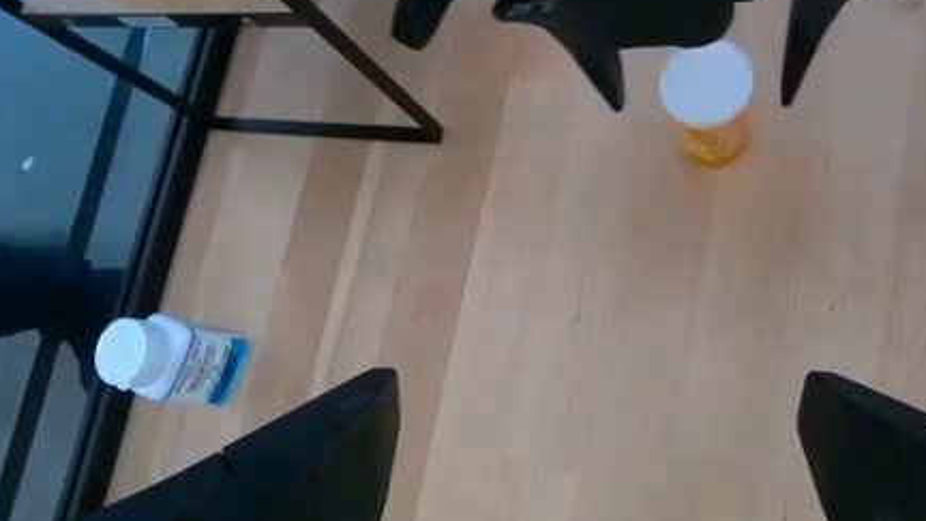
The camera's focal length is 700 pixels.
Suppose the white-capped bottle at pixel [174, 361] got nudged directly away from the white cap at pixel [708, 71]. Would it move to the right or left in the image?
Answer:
Left
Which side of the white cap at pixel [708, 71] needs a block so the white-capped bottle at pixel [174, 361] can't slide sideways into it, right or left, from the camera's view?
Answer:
Left
